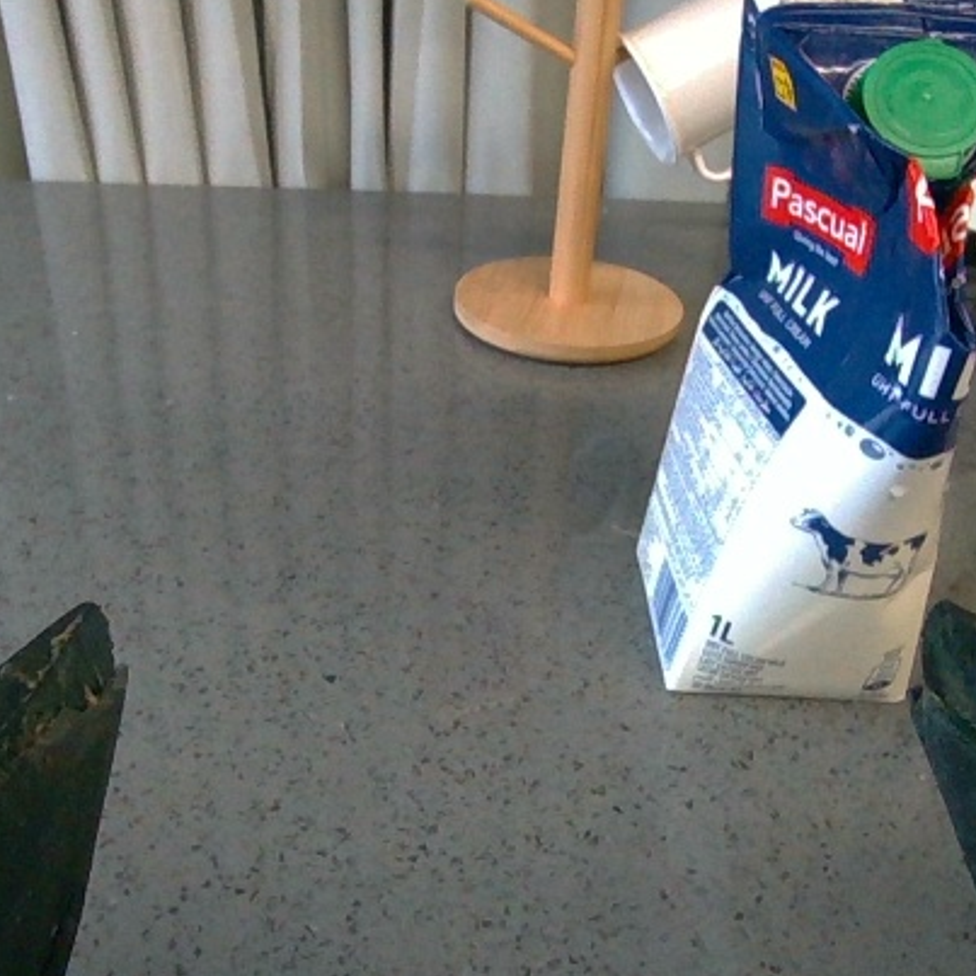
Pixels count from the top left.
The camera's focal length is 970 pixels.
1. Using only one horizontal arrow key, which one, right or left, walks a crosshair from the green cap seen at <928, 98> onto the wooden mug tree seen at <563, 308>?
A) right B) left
B
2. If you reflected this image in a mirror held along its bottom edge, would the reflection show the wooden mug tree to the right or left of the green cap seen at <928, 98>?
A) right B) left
B
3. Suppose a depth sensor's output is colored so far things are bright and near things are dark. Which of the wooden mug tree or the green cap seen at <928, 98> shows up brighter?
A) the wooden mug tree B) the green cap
A
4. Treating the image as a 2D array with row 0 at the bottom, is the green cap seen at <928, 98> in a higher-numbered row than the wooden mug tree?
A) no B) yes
B
